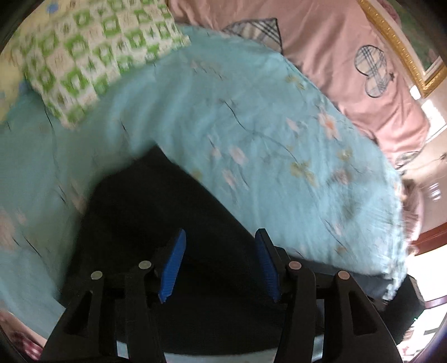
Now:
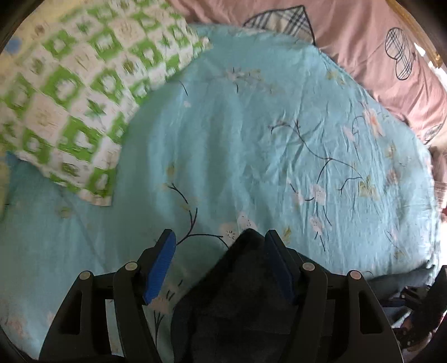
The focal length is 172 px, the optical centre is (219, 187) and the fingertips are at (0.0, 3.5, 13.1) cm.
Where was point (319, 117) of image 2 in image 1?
[261, 103]
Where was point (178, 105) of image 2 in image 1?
[146, 77]
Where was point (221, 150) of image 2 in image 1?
[162, 106]
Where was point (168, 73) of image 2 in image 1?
[147, 56]
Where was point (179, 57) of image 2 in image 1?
[159, 46]
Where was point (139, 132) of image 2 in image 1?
[113, 90]
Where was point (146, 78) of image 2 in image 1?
[130, 55]
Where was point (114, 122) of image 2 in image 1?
[99, 78]
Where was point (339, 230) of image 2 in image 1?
[255, 191]
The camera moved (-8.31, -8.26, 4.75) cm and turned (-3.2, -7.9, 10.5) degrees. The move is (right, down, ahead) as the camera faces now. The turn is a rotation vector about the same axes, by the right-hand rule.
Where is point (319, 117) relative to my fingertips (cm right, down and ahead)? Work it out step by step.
In image 1: (261, 103)
Lens distortion: too large to triangulate
Estimated depth ≈ 25.0 cm
Right of the camera ≈ 17.7 cm
Down from the camera ≈ -12.5 cm
Offset = (right, down, depth) - fingertips = (17.7, -12.5, 25.0) - (0.0, 3.5, 13.1) = (17.7, -16.0, 11.9) cm
Between the fingers? no
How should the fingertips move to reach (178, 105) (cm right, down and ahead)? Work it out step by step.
In image 1: (146, 77)
Lens distortion: too large to triangulate
Estimated depth ≈ 21.5 cm
Right of the camera ≈ -5.8 cm
Down from the camera ≈ -11.4 cm
Offset = (right, down, depth) - fingertips = (-5.8, -11.4, 21.5) - (0.0, 3.5, 13.1) = (-5.8, -14.9, 8.4) cm
Between the fingers? no
